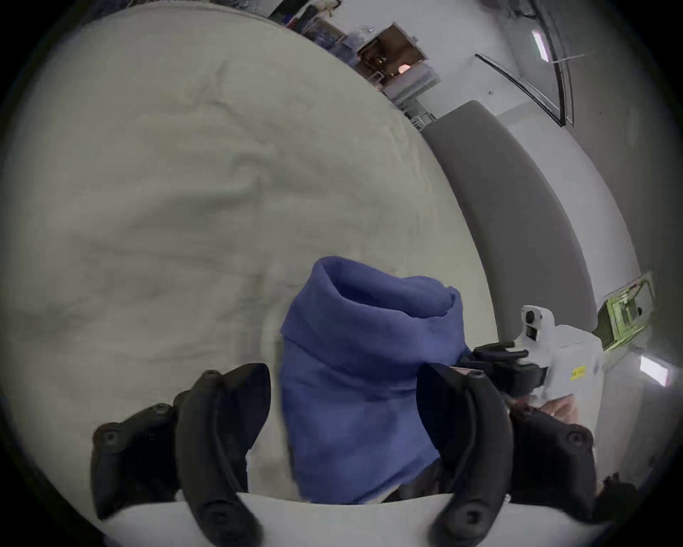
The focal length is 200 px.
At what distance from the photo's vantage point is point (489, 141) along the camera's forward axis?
0.760 m

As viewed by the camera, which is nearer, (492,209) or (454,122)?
(492,209)

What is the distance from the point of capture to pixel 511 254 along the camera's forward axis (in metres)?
0.686

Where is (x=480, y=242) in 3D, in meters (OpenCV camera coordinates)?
(0.657, -0.149, 0.808)

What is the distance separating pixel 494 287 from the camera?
0.734 meters

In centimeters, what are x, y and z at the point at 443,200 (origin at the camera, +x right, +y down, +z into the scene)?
(34.4, -25.1, 60.4)

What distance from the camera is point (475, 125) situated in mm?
816

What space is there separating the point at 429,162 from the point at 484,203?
0.347m

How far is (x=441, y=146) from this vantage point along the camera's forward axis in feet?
3.279

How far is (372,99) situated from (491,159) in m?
0.704

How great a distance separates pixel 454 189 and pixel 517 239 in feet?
1.430

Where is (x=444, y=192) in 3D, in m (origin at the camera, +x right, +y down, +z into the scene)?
(0.401, -0.323, 0.690)

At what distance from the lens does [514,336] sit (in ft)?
2.048

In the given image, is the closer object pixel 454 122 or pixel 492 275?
pixel 492 275

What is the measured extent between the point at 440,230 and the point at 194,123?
1.569 ft

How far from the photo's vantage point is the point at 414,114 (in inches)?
206.11

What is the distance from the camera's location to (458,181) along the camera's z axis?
0.914 meters

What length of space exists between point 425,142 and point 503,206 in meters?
0.625

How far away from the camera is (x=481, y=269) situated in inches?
29.05

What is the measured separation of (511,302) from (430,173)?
632 millimetres
